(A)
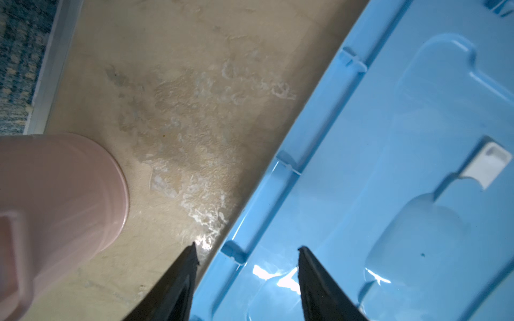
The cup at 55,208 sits 96 millimetres from the gripper's fingertips.
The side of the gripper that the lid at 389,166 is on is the right.
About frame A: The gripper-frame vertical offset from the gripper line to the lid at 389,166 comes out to 26 millimetres up.
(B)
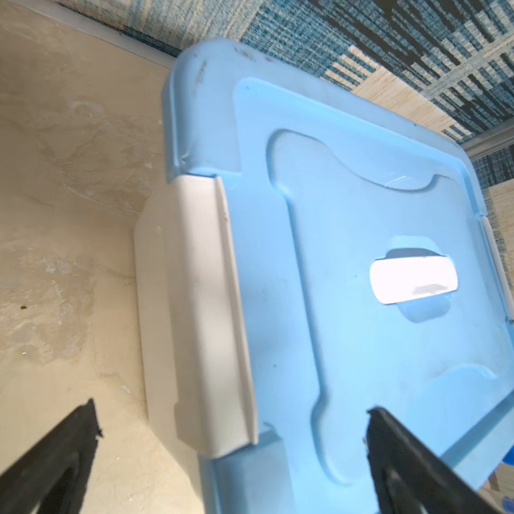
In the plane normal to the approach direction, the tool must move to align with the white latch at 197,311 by 11 millimetres to the left and 25 millimetres up.
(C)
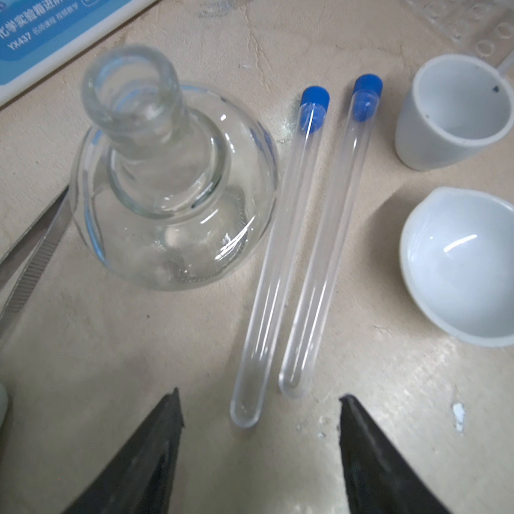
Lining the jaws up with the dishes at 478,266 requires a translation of 105 millimetres to the right and 20 millimetres up.
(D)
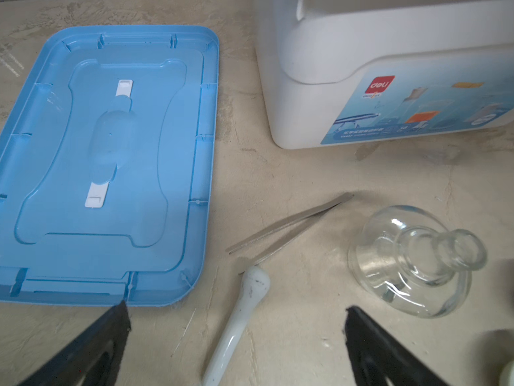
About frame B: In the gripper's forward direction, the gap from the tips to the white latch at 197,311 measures 23 millimetres.
